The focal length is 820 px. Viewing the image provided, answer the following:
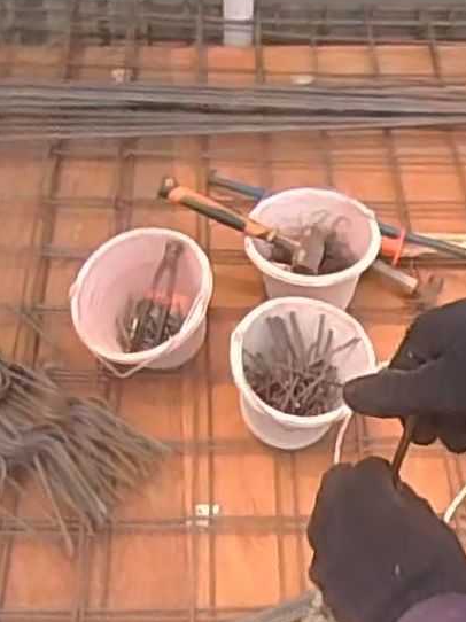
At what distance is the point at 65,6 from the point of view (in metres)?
2.385

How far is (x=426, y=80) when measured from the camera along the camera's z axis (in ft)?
6.955

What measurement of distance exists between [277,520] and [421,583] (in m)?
0.916

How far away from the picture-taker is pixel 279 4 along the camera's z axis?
2418 mm

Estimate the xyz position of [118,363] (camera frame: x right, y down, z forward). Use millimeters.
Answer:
(-196, 92, 1422)

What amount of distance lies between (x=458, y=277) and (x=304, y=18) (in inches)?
39.70

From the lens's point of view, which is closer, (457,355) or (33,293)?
(457,355)

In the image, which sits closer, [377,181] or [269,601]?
[269,601]

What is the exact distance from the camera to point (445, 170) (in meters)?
1.949

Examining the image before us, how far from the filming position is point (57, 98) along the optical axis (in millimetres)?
2038

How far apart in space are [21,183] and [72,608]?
3.323 feet

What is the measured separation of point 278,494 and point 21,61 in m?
1.390

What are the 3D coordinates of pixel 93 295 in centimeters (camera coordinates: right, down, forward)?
(-25.0, -2.5, 150.3)

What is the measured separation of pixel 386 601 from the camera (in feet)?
1.446

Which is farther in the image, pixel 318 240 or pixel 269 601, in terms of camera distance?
pixel 318 240

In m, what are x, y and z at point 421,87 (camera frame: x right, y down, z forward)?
(0.471, -0.550, 2.092)

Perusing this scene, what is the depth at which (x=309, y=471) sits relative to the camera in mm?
1453

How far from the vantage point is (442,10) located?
235.3 centimetres

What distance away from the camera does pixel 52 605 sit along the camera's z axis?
1.261 m

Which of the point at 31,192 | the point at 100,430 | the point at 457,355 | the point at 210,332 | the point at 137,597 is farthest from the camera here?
the point at 31,192

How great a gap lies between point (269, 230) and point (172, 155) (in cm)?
53.0

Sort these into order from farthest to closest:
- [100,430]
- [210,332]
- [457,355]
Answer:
[210,332] → [100,430] → [457,355]

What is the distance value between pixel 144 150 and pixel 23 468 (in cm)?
86.4
